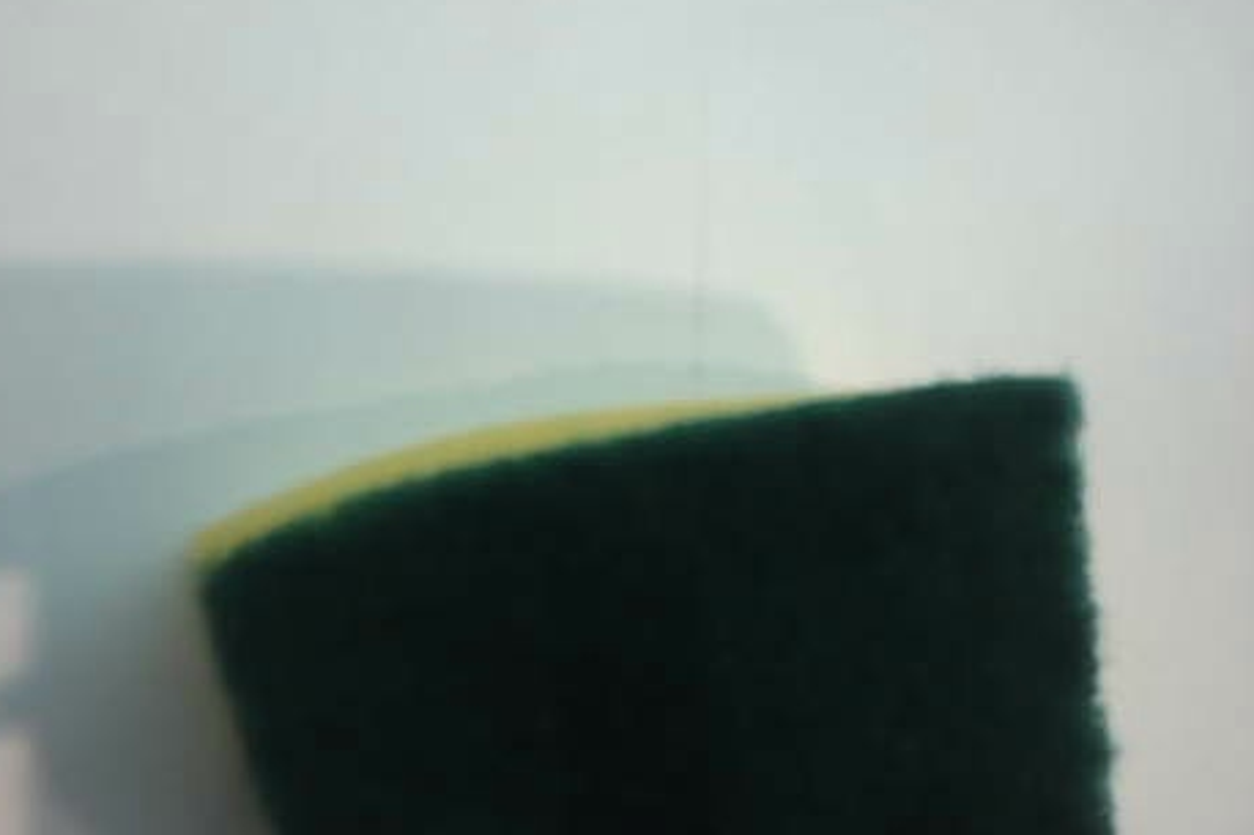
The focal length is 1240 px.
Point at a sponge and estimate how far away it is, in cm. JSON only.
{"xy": [748, 663], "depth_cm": 8.9}
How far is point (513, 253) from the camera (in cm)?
11.5
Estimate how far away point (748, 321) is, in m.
0.125
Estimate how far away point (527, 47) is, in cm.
11.8
